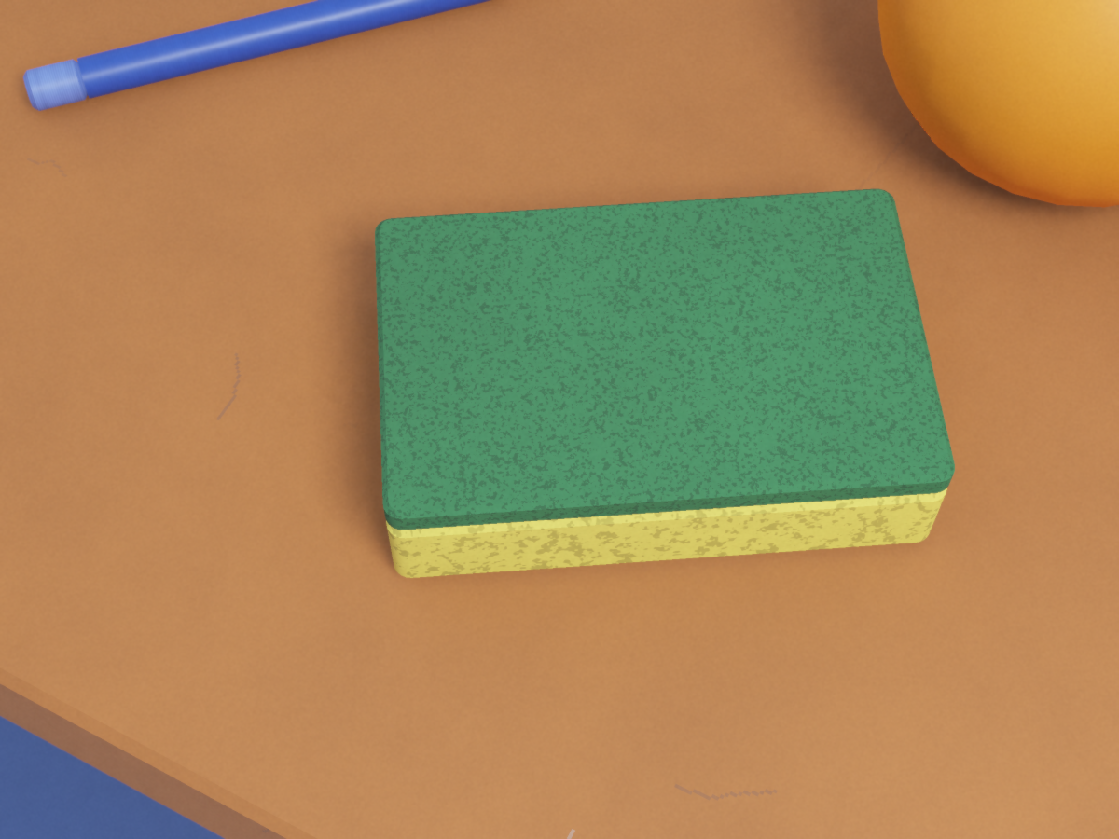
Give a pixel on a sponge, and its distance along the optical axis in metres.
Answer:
[654,383], 0.298 metres

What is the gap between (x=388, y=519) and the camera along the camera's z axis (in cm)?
28.8

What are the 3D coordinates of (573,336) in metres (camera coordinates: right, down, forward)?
(0.002, -0.015, 0.303)

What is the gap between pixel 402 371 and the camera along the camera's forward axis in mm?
299

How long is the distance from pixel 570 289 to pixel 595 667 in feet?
0.221

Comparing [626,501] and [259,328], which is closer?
[626,501]

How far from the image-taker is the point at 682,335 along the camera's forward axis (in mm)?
303

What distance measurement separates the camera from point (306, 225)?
348 millimetres

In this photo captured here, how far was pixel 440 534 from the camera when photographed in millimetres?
292

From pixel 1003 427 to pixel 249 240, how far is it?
0.501 feet

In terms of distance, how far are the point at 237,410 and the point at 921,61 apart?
0.144m

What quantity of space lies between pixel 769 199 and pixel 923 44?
40 millimetres

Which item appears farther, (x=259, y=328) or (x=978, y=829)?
(x=259, y=328)

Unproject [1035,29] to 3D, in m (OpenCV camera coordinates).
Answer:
(0.083, -0.068, 0.297)

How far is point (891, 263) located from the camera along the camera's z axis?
0.312 m

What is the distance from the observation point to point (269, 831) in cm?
28.6

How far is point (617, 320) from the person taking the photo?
305 millimetres
